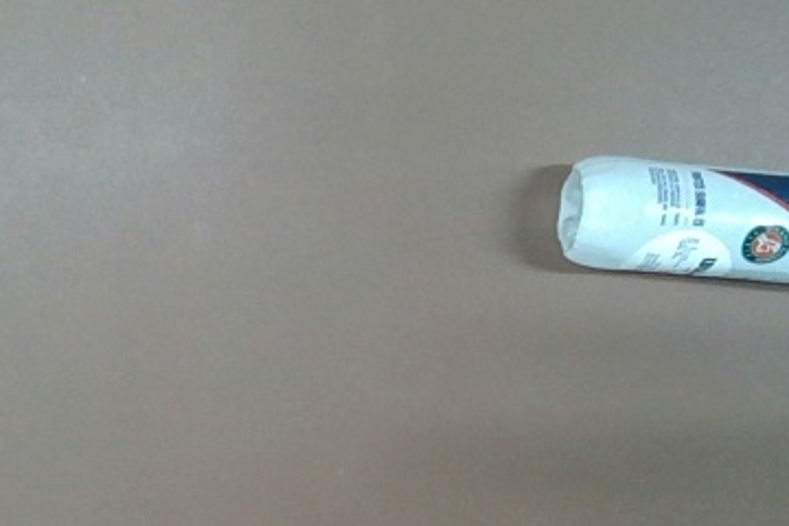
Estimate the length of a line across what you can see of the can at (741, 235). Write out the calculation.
Actual span ≈ 6.8 cm
Edges: (738, 276), (747, 171)
Span in the image = √((747 - 738)² + (276 - 171)²) = 105 px
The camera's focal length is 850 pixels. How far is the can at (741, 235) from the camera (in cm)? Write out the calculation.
Depth = focal length · actual span / span in the image = 850 · 6.8 / 105 = 55.0 cm
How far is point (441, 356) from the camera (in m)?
0.635
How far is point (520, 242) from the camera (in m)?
0.621
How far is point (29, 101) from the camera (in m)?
0.625
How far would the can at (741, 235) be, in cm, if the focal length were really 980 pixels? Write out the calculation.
Depth = focal length · actual span / span in the image = 980 · 6.8 / 105 = 63.5 cm
